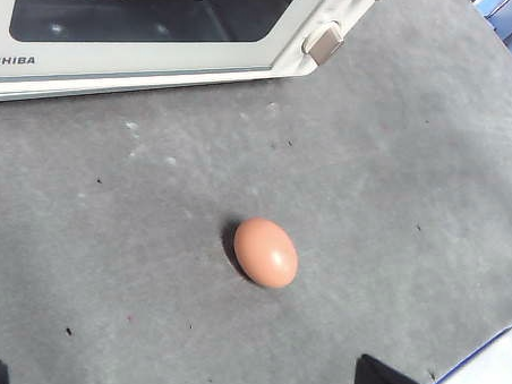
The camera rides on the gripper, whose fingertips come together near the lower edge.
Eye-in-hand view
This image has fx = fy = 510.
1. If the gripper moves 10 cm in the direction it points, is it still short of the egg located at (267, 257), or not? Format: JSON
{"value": true}
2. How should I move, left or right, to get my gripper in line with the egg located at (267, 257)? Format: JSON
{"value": "right"}
